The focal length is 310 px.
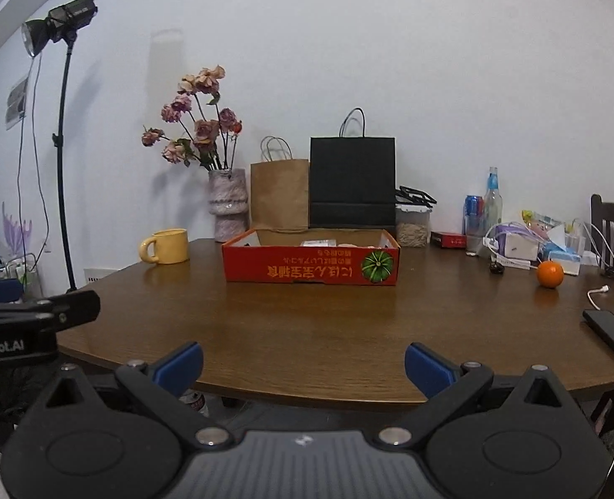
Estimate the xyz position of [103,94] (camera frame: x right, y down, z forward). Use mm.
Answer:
(-953, -753, 1103)

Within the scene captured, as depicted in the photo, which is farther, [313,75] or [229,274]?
[313,75]

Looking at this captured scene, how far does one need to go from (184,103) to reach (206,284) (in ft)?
1.85

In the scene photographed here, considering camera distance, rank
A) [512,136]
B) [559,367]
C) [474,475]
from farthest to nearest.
[512,136] → [559,367] → [474,475]

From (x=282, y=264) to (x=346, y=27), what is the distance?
0.88 m

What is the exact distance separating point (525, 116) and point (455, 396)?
45.41 inches

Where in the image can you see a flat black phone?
(612, 333)

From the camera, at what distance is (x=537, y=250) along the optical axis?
2.069ft

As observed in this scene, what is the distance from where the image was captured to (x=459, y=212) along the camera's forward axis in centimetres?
93.8

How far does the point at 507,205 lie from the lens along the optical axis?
892 mm

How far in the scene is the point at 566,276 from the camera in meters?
0.57

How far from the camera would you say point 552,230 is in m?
0.65

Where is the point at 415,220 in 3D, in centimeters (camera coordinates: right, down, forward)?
(32.0, -8.7, 88.0)

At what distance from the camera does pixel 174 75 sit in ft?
3.37

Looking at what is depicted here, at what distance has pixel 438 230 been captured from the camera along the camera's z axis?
3.169ft

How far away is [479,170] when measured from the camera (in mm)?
895

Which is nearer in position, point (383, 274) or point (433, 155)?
point (383, 274)

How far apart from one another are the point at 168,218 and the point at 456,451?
1.26 meters
